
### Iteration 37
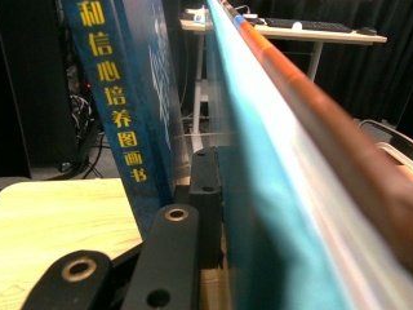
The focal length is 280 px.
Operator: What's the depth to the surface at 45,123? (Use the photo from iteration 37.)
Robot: About 1.32 m
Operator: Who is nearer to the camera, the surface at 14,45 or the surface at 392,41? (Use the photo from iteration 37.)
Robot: The surface at 14,45

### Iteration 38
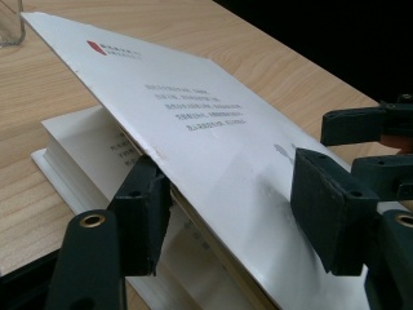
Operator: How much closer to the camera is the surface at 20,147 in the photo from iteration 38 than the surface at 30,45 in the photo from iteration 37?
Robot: 0.98 m
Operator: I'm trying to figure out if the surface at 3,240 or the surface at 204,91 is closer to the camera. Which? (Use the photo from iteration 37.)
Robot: The surface at 3,240
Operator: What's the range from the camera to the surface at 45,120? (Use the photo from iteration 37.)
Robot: About 1.32 m
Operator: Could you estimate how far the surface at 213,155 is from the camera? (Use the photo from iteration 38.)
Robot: About 0.10 m
